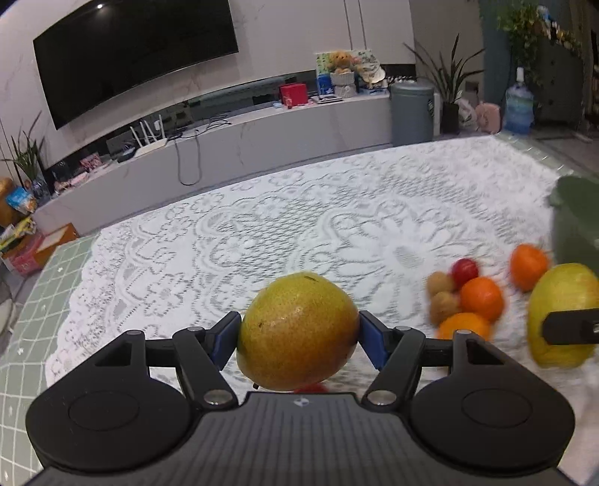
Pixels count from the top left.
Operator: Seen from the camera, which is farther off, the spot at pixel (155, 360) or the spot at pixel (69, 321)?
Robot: the spot at pixel (69, 321)
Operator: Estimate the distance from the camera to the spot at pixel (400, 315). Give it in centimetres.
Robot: 22.7 centimeters
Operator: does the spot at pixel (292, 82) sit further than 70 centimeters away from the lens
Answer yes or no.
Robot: yes
